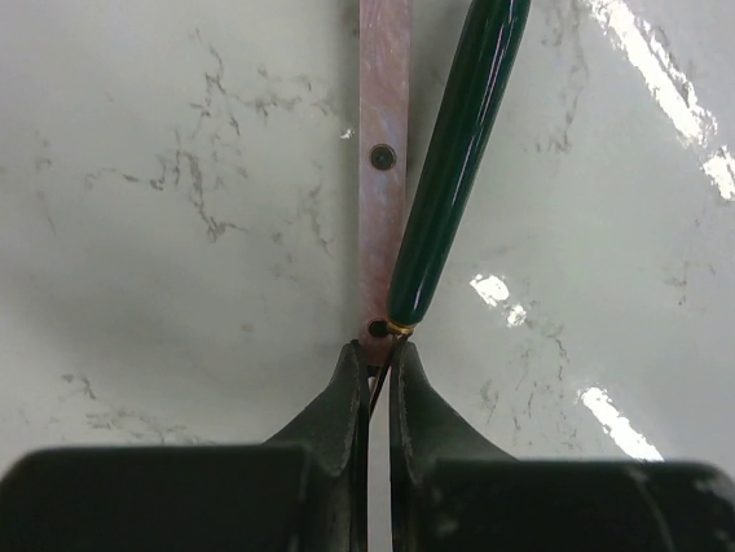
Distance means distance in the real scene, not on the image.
Pixel 296,359 lies at a distance from pixel 330,416 of about 7 cm.
Pixel 291,52 lies at a distance from pixel 536,432 of about 13 cm.
Pixel 690,65 lies at a distance from pixel 61,314 of about 18 cm.
Measured from the camera, the farther of pixel 61,314 and pixel 690,65 is pixel 61,314.
The range from the camera to pixel 501,381 is 15 cm.
Of pixel 296,359 and pixel 330,416, the shallower in depth is pixel 330,416.
Seen from the camera, pixel 536,432 lies at a depth of 16 cm.
The camera sees pixel 291,52 at a depth of 12 cm.
